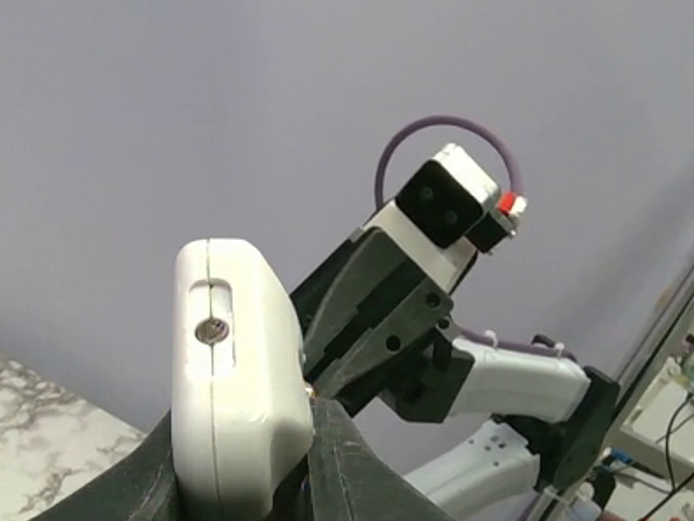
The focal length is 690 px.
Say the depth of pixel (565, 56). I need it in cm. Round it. About 79 cm.
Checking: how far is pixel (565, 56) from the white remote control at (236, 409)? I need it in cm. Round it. About 78 cm.
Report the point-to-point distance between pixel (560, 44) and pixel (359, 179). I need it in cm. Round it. About 26 cm.
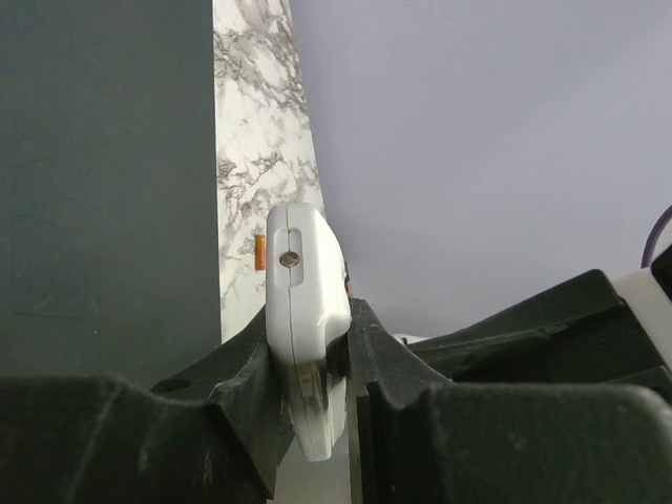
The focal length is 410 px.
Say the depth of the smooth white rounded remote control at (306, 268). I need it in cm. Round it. About 10 cm.
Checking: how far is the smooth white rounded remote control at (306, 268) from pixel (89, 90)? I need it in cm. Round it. About 21 cm.
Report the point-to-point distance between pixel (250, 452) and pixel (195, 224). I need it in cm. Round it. About 27 cm.
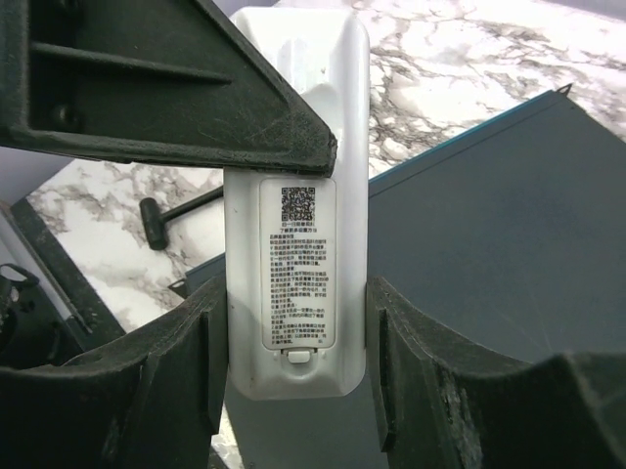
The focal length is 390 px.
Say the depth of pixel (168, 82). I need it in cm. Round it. About 11 cm.
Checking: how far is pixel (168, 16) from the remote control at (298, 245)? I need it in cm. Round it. About 8 cm.
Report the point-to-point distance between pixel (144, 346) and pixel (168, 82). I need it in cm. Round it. About 7 cm.
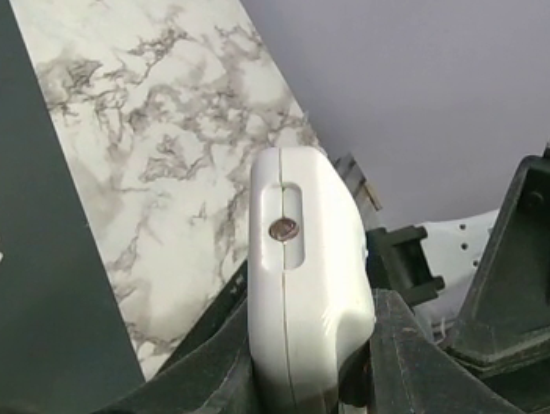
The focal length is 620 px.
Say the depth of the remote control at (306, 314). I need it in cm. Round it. About 9 cm.
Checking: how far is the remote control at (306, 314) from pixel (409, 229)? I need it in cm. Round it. About 43 cm.
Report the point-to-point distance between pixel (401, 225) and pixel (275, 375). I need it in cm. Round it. About 77 cm.
